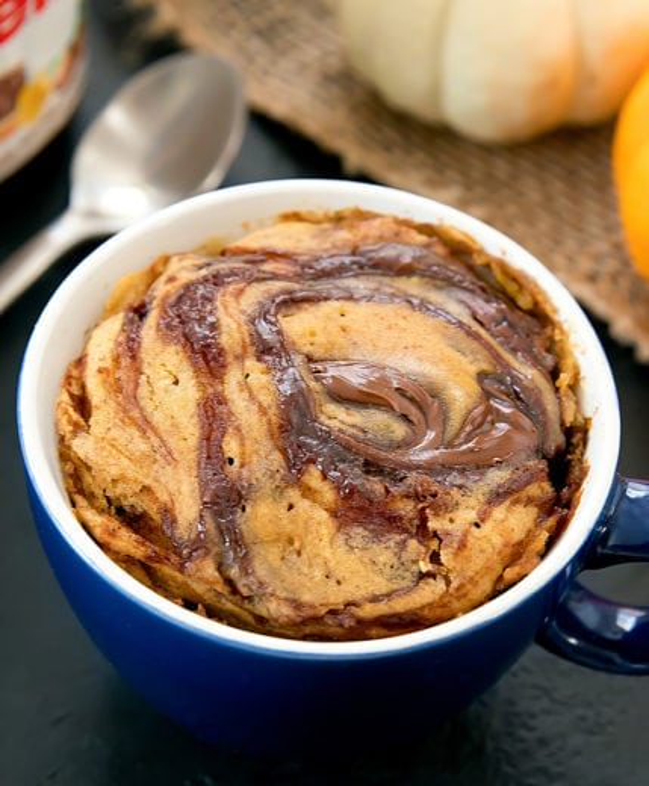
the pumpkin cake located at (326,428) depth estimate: 33.1 centimeters.
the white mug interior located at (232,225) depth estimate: 37.2 centimeters.
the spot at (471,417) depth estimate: 33.5 centimeters.
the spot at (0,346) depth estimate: 43.1 centimeters.
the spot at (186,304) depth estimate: 34.7 centimeters.
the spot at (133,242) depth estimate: 36.1 centimeters.
